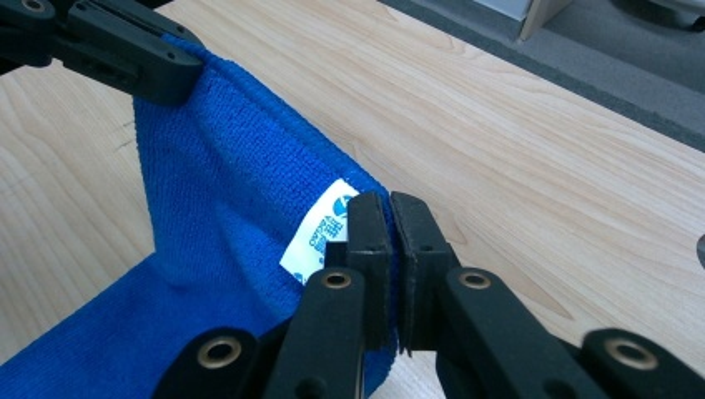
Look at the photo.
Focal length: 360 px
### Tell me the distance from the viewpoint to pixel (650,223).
The camera is 24.2 cm from pixel (650,223).

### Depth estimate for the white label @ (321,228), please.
Maybe 9.6 cm.

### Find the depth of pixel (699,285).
Maybe 21.8 cm.

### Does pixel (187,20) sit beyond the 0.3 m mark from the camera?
Yes.

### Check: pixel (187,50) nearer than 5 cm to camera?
No.

